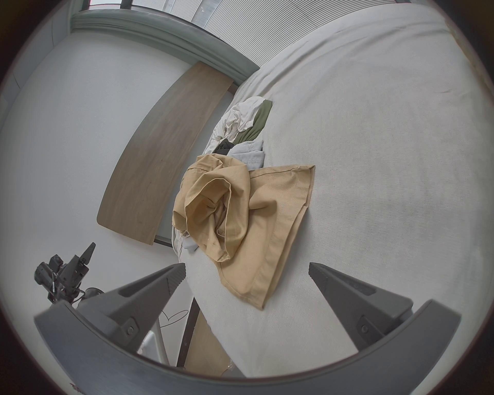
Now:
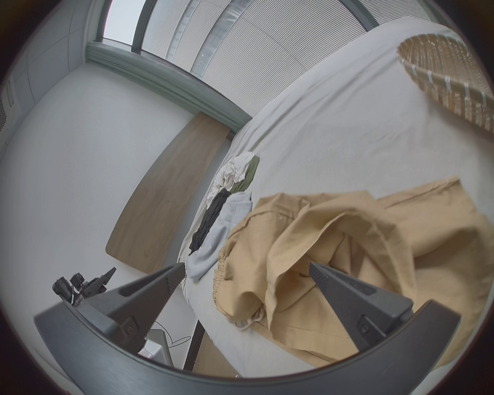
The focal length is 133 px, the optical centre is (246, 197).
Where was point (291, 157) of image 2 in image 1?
[322, 95]
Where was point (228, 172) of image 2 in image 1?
[231, 119]
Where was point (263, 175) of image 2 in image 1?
[280, 119]
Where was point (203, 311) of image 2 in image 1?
[199, 290]
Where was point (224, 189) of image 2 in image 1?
[225, 140]
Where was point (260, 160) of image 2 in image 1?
[274, 104]
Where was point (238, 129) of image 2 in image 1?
[243, 80]
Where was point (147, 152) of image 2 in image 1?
[137, 108]
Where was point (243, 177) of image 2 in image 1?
[251, 125]
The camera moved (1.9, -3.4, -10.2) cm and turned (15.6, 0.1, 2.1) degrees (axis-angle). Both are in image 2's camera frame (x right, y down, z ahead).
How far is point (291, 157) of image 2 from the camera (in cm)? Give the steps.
Match in image 1: (322, 95)
Lens distortion: too large to triangulate
Depth ≈ 35.1 cm
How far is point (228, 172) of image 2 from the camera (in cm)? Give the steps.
Match in image 1: (231, 119)
Lens distortion: too large to triangulate
Depth ≈ 58.5 cm
